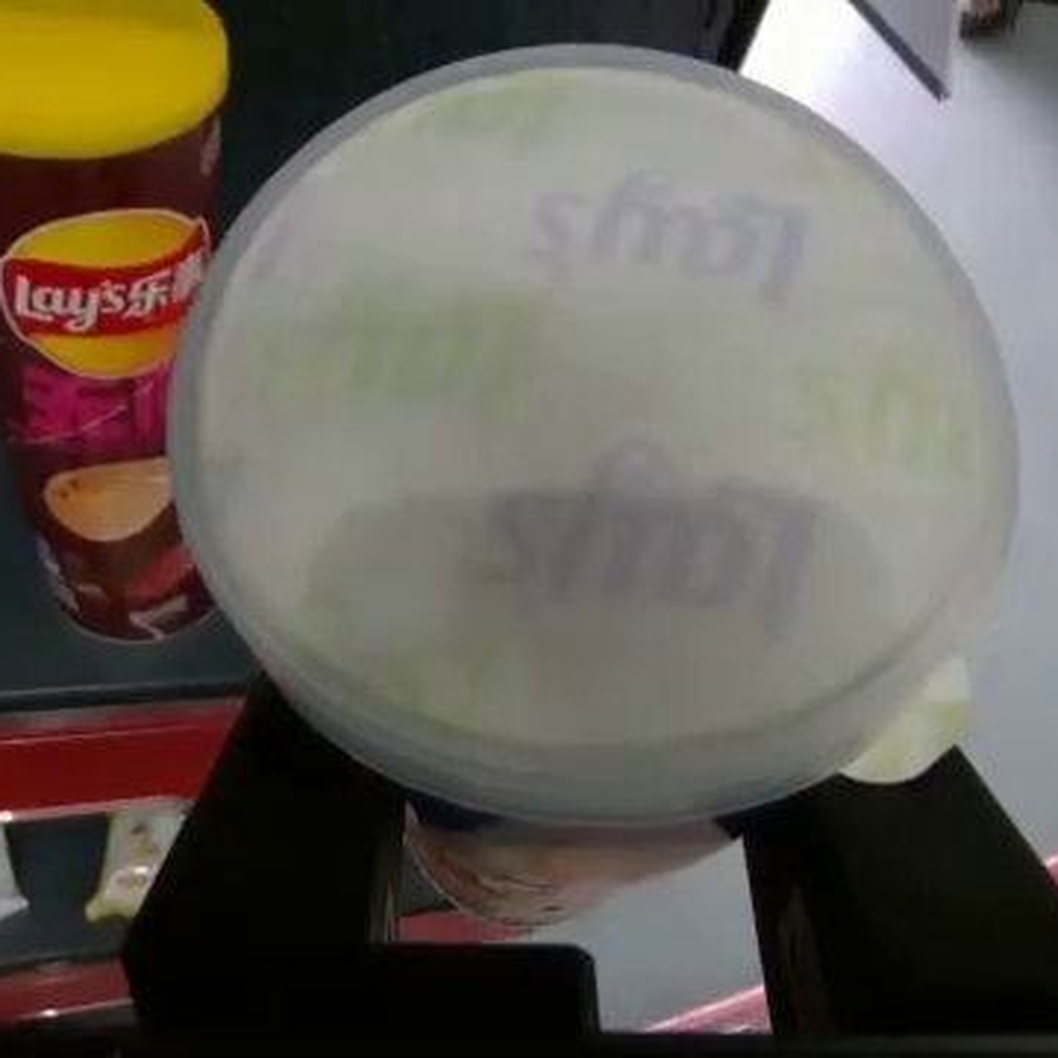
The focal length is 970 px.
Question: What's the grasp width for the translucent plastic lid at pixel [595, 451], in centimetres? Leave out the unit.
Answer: 6.6

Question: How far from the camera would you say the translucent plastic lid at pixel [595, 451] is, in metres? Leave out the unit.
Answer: 0.072

